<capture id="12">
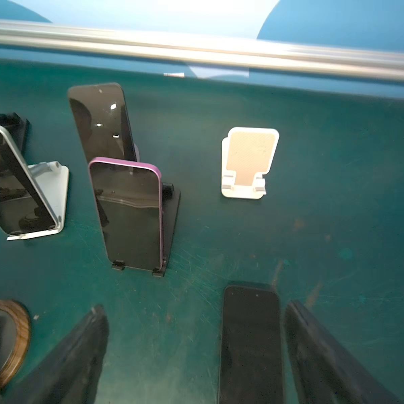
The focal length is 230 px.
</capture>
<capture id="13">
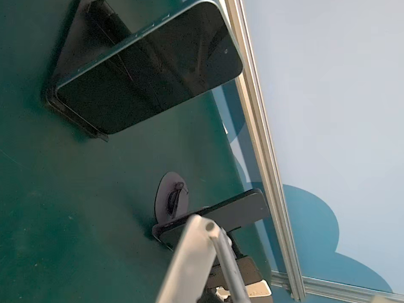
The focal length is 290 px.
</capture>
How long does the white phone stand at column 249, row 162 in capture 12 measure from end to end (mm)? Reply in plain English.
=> Approximately 107 mm.
